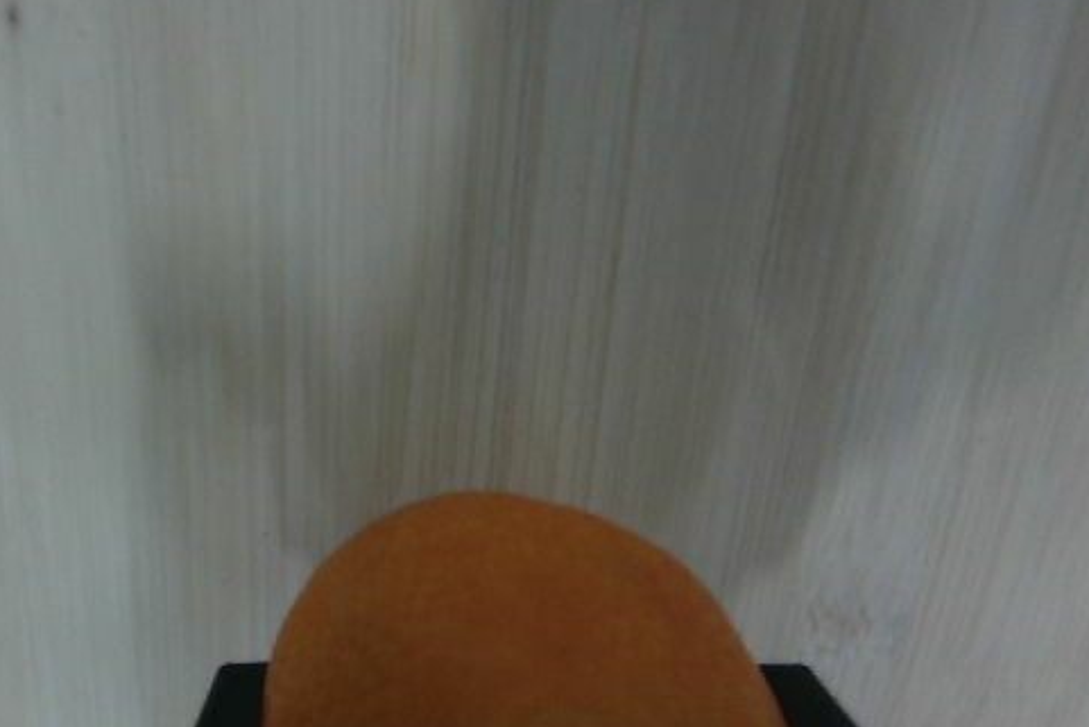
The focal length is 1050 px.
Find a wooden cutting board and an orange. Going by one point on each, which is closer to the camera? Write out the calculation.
Wooden cutting board: pixel (227, 173), depth ≈ 15.0 cm
Orange: pixel (508, 689), depth ≈ 11.2 cm
Comparison: 11.2 < 15.0
Answer: orange
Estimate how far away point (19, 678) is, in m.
0.18
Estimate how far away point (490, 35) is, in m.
0.14
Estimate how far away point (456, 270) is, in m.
0.16
